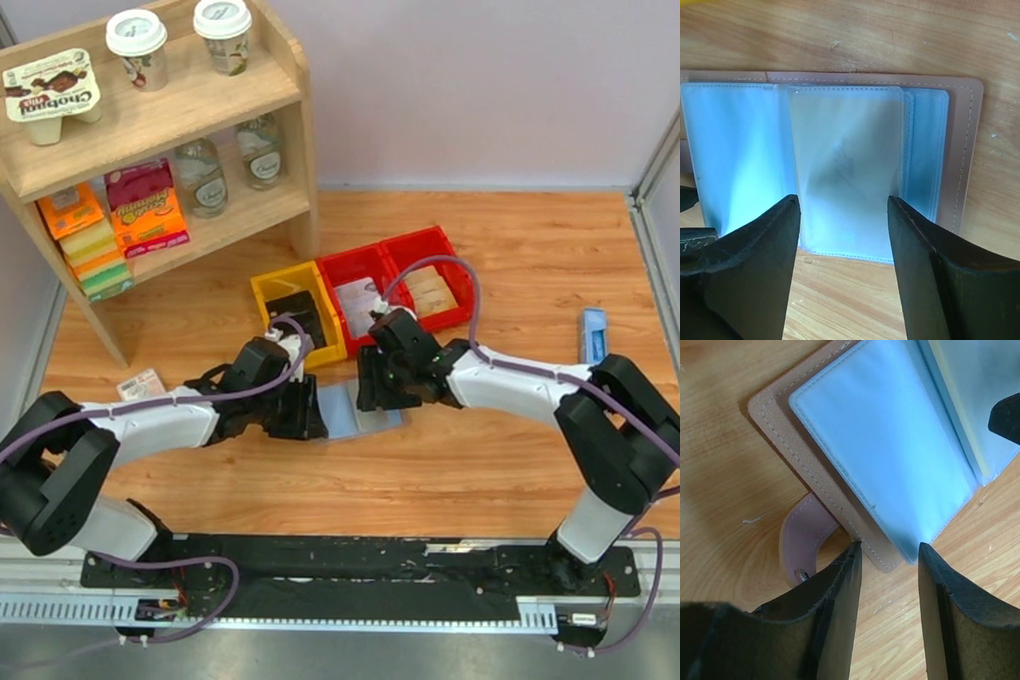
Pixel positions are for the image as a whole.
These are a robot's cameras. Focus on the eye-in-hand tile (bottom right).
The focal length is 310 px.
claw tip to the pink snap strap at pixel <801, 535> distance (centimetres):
4.2
